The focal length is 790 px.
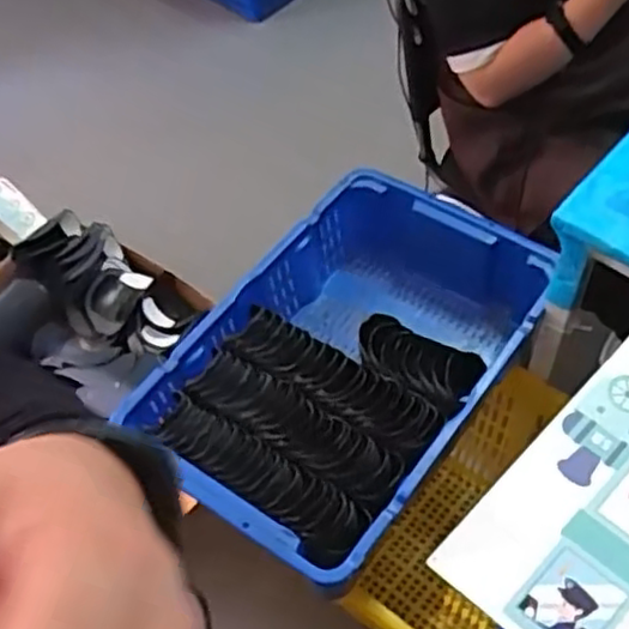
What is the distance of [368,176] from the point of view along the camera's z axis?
4.617 ft

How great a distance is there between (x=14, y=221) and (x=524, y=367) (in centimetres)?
118.0

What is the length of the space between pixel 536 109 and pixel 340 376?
571 millimetres

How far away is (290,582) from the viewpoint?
1.550 meters

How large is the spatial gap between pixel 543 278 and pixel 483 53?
0.366m

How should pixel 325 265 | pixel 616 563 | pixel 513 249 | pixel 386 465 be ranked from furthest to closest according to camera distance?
pixel 325 265
pixel 513 249
pixel 386 465
pixel 616 563

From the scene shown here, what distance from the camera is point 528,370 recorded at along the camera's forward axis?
4.401ft

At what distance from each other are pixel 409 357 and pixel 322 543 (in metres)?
0.331

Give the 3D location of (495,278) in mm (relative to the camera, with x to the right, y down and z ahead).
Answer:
(310, -56, 1358)

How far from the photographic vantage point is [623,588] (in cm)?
60.1

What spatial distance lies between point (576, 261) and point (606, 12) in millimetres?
373

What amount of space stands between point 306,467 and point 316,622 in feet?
1.813

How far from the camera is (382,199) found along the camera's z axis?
1411 mm

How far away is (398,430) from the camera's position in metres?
1.138

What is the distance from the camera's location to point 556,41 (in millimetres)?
1277

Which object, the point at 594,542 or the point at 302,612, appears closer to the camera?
the point at 594,542

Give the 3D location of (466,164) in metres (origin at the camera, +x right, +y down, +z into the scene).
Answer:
(0.281, -0.267, 1.488)

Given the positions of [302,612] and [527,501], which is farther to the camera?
[302,612]

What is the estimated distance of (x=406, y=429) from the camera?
3.713ft

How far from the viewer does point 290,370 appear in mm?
1226

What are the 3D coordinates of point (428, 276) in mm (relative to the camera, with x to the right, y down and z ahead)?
(205, -63, 1425)

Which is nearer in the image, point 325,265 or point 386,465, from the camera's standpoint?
point 386,465

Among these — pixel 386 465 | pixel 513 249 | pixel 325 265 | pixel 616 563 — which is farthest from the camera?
pixel 325 265
